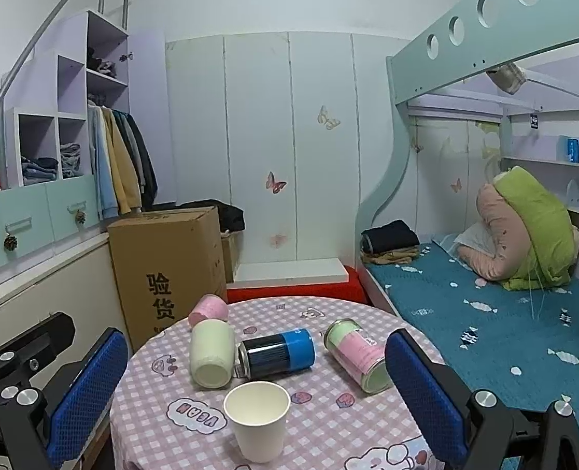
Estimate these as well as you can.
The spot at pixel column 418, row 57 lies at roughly 133.4 centimeters from the camera.
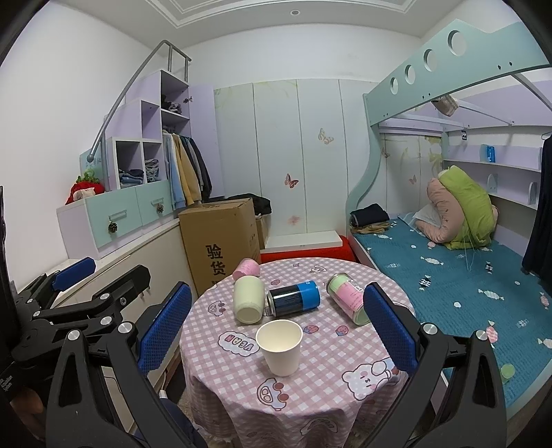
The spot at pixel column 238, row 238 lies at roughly 128.4 centimeters from the camera.
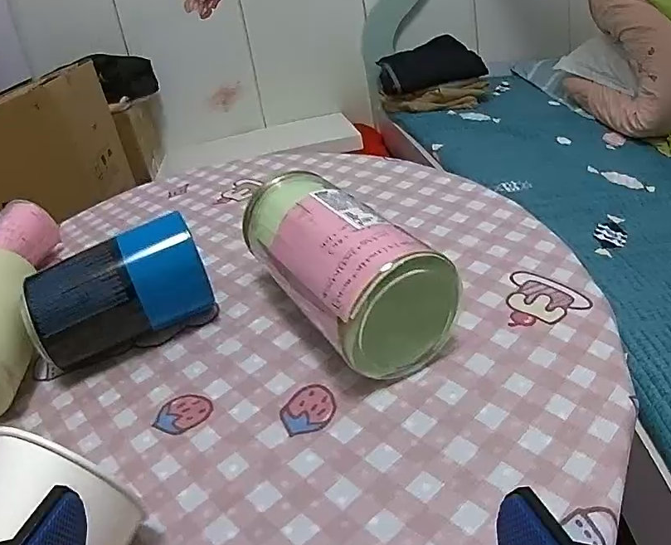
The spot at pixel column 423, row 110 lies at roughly 148.9 centimeters from the camera.
